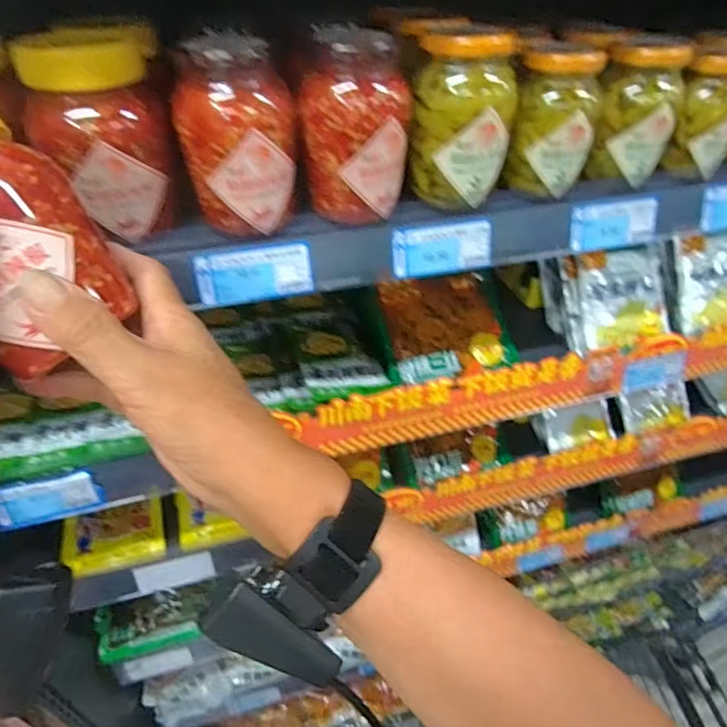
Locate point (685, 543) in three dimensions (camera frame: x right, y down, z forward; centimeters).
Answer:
(69.4, 38.9, 111.2)

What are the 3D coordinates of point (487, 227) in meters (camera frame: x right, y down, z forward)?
(0.100, -0.110, 0.418)

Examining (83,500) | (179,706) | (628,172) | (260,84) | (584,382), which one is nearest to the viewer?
(260,84)

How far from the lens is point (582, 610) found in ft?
4.280

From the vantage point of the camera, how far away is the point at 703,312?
59.9 centimetres

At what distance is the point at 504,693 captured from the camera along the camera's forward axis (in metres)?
0.230

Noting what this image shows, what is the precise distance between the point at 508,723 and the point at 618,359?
0.442 meters

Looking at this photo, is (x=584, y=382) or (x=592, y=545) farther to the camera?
(x=592, y=545)

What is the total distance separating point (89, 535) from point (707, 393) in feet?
2.753

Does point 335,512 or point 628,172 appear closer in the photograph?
point 335,512

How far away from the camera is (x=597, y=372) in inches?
22.44

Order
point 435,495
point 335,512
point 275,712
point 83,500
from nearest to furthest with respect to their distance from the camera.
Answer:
point 335,512 → point 83,500 → point 435,495 → point 275,712

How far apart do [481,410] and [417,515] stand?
188mm

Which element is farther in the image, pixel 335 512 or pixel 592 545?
pixel 592 545

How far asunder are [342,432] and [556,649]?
12.18 inches

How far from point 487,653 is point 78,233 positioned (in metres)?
0.271

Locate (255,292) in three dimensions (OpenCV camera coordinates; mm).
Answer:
(-82, -54, 392)

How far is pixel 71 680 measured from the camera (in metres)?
0.706

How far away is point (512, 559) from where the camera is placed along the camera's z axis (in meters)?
0.825

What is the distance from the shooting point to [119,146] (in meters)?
0.322

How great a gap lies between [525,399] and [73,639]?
68.5 cm

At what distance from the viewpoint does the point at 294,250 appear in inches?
15.28

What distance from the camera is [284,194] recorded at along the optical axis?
370 mm
